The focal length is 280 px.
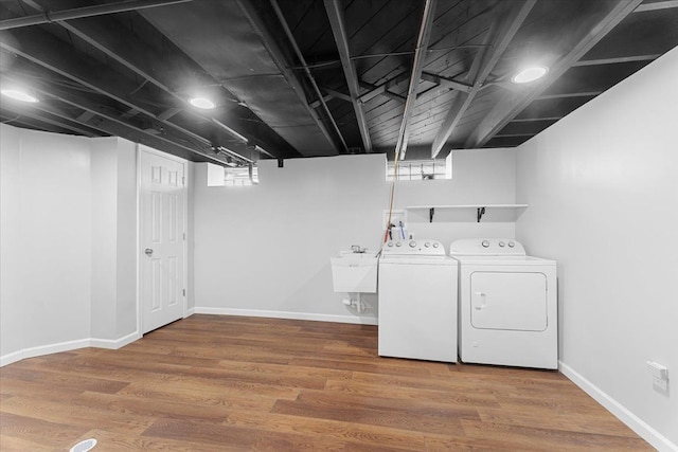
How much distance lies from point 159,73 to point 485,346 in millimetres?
3160

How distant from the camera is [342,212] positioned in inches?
138

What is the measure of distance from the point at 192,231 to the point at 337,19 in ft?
11.1

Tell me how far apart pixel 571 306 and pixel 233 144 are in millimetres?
3546

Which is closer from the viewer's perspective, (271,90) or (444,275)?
(271,90)

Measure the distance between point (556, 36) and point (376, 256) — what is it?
2.29m

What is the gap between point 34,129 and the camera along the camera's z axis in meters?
2.59

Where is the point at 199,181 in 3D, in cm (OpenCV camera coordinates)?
(-188, -60, 381)

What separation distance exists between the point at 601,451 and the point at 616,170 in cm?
160

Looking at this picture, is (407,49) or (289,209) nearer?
(407,49)

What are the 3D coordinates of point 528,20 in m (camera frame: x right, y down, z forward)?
(0.96, -1.05, 1.44)

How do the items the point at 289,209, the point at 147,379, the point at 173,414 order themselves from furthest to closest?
the point at 289,209
the point at 147,379
the point at 173,414

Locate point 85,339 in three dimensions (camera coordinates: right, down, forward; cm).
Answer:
(-251, 112, 280)

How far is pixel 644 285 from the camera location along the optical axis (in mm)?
1581

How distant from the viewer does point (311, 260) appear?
3.56 metres

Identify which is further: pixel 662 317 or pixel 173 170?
pixel 173 170

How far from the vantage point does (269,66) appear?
1556 millimetres

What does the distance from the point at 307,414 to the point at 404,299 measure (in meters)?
1.23

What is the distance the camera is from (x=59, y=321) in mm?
2693

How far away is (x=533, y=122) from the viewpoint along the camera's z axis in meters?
2.71

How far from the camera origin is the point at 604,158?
6.12 ft

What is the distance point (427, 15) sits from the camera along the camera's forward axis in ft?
3.86

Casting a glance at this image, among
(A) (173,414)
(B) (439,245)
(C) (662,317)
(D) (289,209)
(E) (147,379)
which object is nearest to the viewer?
(C) (662,317)
